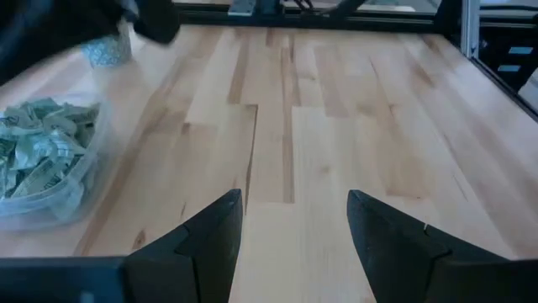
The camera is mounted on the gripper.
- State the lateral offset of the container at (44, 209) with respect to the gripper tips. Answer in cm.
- Just about 19.0 cm to the left.
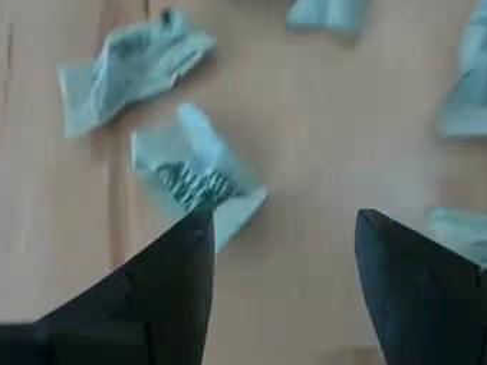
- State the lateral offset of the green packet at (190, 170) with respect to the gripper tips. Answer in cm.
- Just about 2.7 cm to the left.
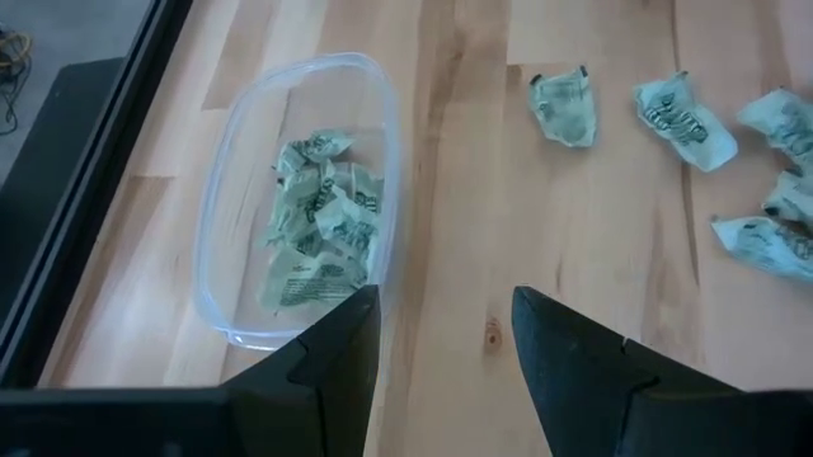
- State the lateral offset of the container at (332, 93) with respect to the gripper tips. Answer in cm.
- Just about 6.2 cm to the left.
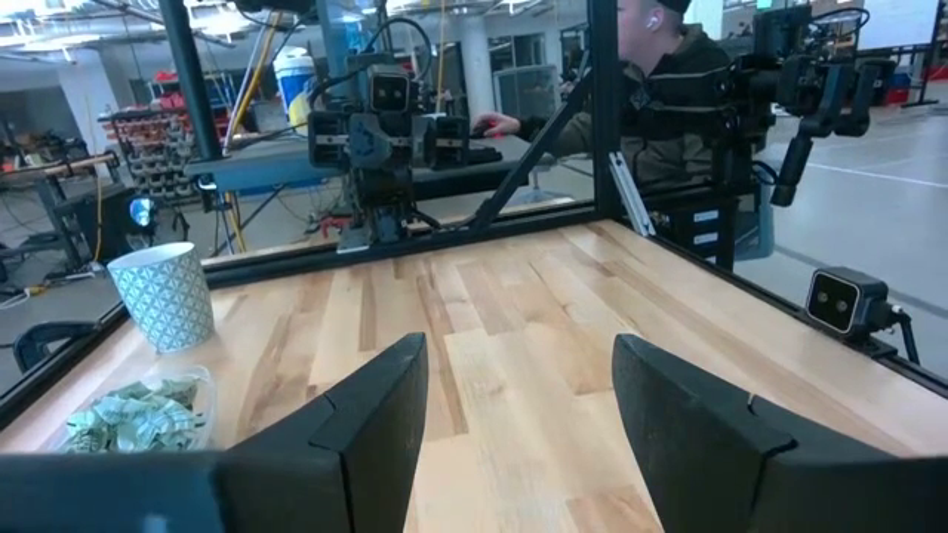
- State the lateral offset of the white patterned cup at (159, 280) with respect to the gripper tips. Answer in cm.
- Just about 30.0 cm to the left.
